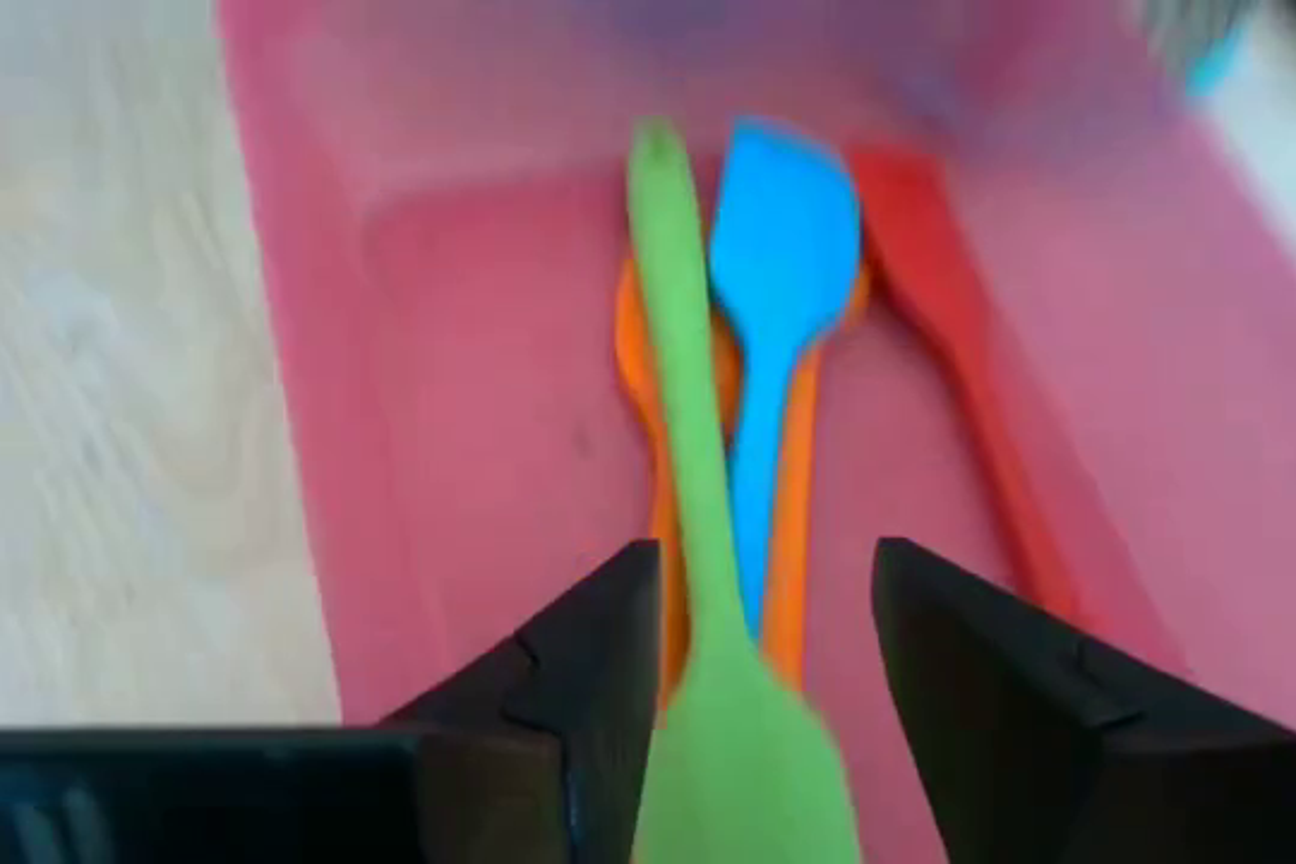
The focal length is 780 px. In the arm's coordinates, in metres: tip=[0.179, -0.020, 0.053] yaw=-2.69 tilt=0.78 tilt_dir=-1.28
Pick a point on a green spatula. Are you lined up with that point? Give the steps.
Green spatula: at (687, 433)
Where the gripper would land if lowered straight down: (708, 622)
Offset right in the picture ≈ -0.004 m
Offset up in the picture ≈ 0.041 m
Picture right, in the arm's axes = (cos(yaw), sin(yaw)) = (cos(-2.69), sin(-2.69)) = (-0.900, -0.436)
Picture up, in the arm's axes = (-sin(yaw), cos(yaw)) = (0.436, -0.900)
Move = offset right * picture right + offset up * picture up = -0.004 * (-0.900, -0.436) + 0.041 * (0.436, -0.900) = (0.021, -0.035) m
Target = tip + move = (0.179, -0.020) + (0.021, -0.035) = (0.200, -0.055) m
Distance to move = sqrt(0.021^2 + (-0.035)^2) = 0.041 m
Lined up (within 0.02 m)? 0.041 >= 0.02, so no
